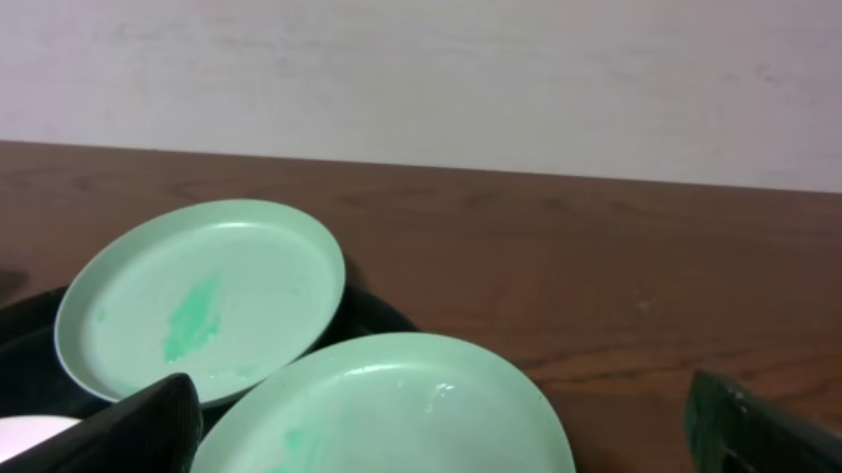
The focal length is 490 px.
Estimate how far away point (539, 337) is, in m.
0.355
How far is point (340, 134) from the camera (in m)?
0.600
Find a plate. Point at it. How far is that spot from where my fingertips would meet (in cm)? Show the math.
Where the fingertips would meet: at (431, 415), depth ~ 9.5 cm
Plate: at (401, 420), depth ~ 27.3 cm
Forward = object depth - fingertip depth = 27.3 - 9.5 = 17.8 cm
Right of the fingertips ~ -1.7 cm
Down from the fingertips ~ 6.9 cm
Total distance = sqrt(forward**2 + right**2 + down**2) = sqrt(17.8**2 + (-1.7)**2 + 6.9**2) = 19.2 cm
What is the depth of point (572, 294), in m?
0.399
